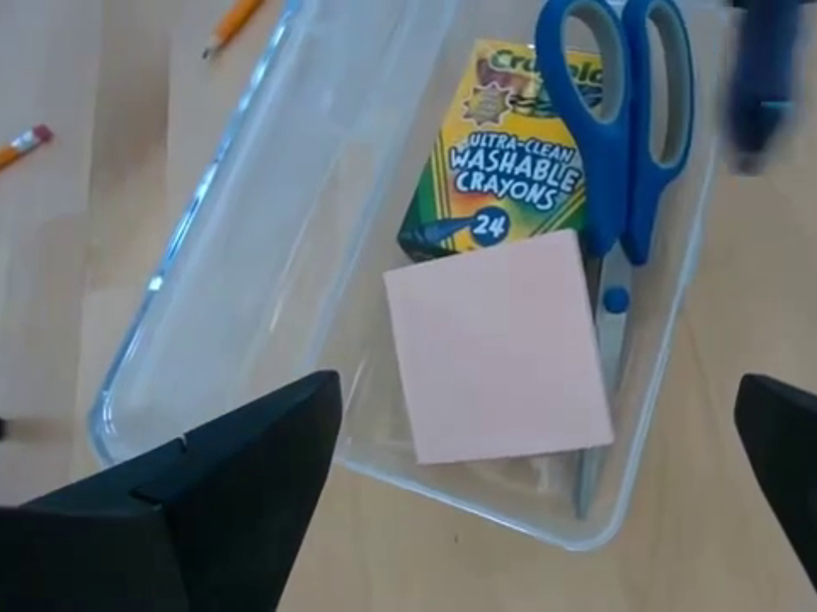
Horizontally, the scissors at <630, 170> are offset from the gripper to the right.
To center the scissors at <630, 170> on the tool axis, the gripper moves 4.3 cm right and 3.5 cm up.
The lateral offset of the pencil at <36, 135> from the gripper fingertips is 26.8 cm left.
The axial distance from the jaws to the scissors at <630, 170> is 11.2 cm.
